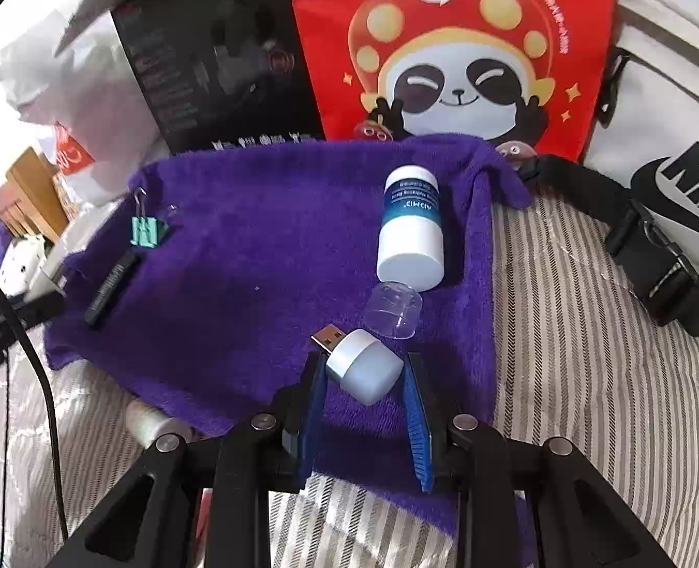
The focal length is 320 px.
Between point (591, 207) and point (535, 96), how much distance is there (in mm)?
94

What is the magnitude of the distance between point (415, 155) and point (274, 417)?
0.190m

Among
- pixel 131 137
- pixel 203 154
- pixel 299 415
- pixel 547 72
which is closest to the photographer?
pixel 299 415

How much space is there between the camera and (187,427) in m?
0.146

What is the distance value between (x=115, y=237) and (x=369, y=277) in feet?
0.823

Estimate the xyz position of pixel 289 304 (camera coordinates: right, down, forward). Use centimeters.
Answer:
(-3.6, 1.2, 18.8)

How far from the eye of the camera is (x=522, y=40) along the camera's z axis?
14.1cm

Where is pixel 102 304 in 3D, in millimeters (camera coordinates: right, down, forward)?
(-209, 18, 208)

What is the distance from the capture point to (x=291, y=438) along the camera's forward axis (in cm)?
7.3

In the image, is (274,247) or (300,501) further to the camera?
(274,247)

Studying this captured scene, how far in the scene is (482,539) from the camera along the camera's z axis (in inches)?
1.59

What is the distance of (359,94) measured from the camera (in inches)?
8.42

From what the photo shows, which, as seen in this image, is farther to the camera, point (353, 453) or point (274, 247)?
point (274, 247)

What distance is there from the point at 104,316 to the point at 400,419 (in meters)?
0.243

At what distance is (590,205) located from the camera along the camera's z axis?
188 millimetres

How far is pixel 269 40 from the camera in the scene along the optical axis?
201mm

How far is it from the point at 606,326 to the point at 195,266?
11.29 inches

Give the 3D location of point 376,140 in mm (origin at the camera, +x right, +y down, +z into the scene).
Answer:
(20, -106, 219)

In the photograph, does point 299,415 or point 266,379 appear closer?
point 299,415

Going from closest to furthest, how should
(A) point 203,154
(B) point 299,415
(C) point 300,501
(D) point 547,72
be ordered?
(B) point 299,415, (C) point 300,501, (D) point 547,72, (A) point 203,154

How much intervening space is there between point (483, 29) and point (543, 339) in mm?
201

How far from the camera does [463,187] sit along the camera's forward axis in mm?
192

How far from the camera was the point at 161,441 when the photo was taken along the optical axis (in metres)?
0.065
